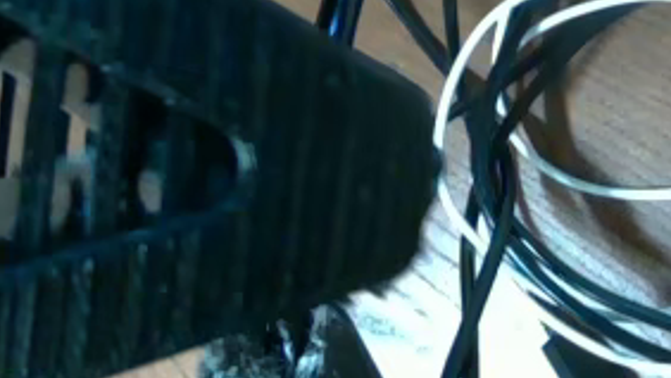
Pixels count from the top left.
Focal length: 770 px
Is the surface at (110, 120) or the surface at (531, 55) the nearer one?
the surface at (110, 120)
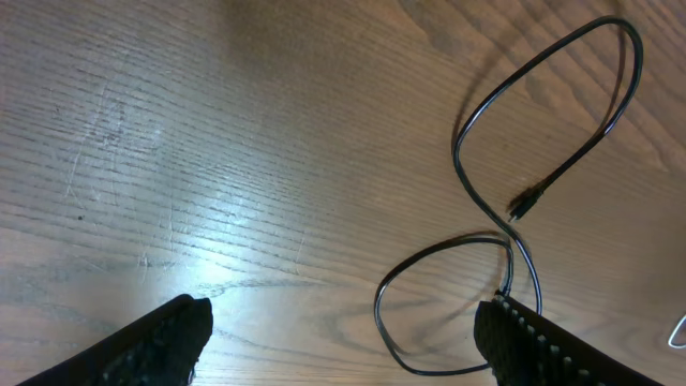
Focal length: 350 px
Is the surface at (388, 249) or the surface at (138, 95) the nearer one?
the surface at (138, 95)
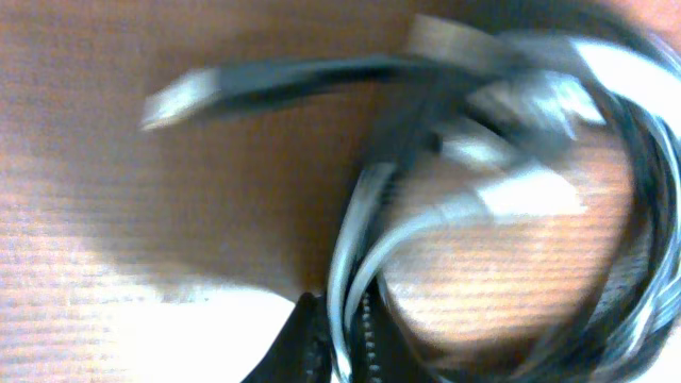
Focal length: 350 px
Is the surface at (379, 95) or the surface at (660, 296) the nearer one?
the surface at (379, 95)
